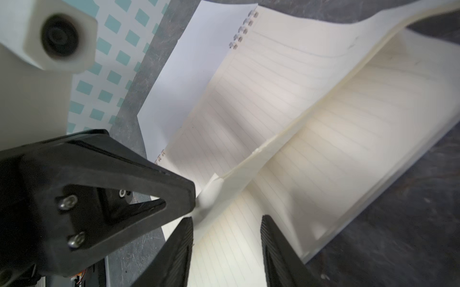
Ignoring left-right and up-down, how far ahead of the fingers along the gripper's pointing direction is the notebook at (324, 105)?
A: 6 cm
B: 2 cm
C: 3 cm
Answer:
A: 6 cm
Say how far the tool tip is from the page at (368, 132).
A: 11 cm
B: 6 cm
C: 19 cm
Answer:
A: 11 cm
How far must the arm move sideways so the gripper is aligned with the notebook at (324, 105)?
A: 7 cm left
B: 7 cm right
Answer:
B: 7 cm right
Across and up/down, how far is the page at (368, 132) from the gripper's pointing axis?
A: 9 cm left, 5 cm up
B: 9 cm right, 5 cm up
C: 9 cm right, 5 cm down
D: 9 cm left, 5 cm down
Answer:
B: 9 cm right, 5 cm up
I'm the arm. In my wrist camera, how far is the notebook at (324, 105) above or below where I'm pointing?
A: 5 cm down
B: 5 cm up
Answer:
B: 5 cm up
